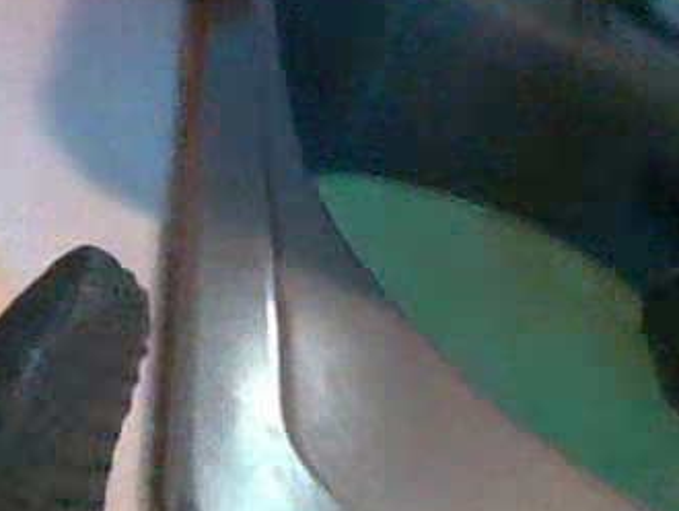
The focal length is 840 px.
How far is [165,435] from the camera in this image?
0.131m

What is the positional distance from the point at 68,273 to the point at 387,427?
85mm

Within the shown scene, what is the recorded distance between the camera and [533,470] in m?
0.173

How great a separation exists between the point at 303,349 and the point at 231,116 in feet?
0.251

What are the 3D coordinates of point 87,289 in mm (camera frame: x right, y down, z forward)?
(-27, 4, 87)

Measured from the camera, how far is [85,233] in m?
0.153

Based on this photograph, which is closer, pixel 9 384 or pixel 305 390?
pixel 9 384

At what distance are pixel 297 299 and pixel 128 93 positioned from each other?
0.233 feet

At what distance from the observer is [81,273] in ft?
0.293

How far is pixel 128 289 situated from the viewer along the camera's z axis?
9.4 centimetres

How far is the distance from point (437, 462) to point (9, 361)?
0.343 ft

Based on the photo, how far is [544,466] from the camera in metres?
0.175

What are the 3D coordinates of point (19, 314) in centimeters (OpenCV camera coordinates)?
(-3.2, 0.6, 8.0)

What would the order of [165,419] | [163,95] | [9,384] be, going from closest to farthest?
1. [9,384]
2. [165,419]
3. [163,95]

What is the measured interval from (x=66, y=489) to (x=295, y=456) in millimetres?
68

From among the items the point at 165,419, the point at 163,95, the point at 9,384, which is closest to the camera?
the point at 9,384

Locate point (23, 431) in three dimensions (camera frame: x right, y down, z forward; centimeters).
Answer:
(-2.6, 1.5, 6.7)

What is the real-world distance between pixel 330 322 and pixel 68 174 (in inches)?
2.43

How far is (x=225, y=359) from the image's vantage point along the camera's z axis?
14.6 cm

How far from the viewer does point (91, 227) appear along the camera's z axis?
15.6cm

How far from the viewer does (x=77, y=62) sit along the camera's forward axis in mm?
200

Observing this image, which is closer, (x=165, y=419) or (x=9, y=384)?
(x=9, y=384)
